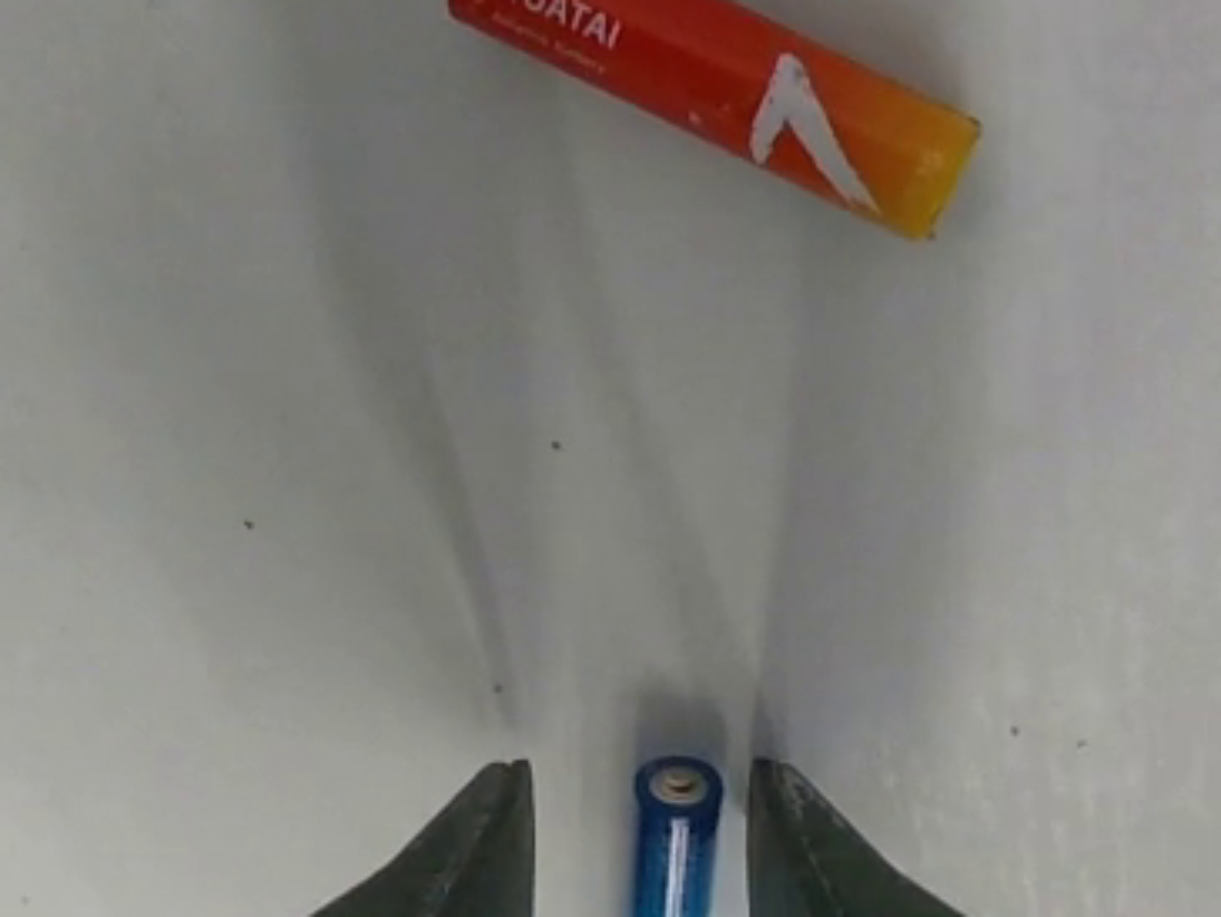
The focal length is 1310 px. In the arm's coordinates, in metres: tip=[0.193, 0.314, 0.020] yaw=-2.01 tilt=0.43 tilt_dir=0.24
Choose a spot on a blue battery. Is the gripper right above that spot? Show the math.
Blue battery: at (674, 908)
Where the gripper would land: (640, 795)
Offset right in the picture ≈ 0.004 m
Offset up in the picture ≈ -0.014 m
Picture right, in the arm's axes = (cos(yaw), sin(yaw)) = (cos(-2.01), sin(-2.01)) = (-0.425, -0.905)
Picture up, in the arm's axes = (-sin(yaw), cos(yaw)) = (0.905, -0.425)
Move = offset right × picture right + offset up × picture up = 0.004 × (-0.425, -0.905) + (-0.014) × (0.905, -0.425) = (-0.014, 0.002) m
Goal = tip + move = (0.193, 0.314) + (-0.014, 0.002) = (0.179, 0.316) m
Distance to move = √((-0.014)² + 0.002²) = 0.014 m
Lined up (within 0.02 m)? 0.014 < 0.02, so yes
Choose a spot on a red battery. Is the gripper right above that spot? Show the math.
Red battery: at (710, 61)
Where the gripper would land: (640, 795)
Offset right in the picture ≈ 0.008 m
Offset up in the picture ≈ 0.079 m
Picture right, in the arm's axes = (cos(yaw), sin(yaw)) = (cos(-2.01), sin(-2.01)) = (-0.425, -0.905)
Picture up, in the arm's axes = (-sin(yaw), cos(yaw)) = (0.905, -0.425)
Move = offset right × picture right + offset up × picture up = 0.008 × (-0.425, -0.905) + 0.079 × (0.905, -0.425) = (0.068, -0.041) m
Goal = tip + move = (0.193, 0.314) + (0.068, -0.041) = (0.261, 0.273) m
Distance to move = √(0.068² + (-0.041)²) = 0.079 m
Lined up (within 0.02 m)? 0.079 ≥ 0.02, so no
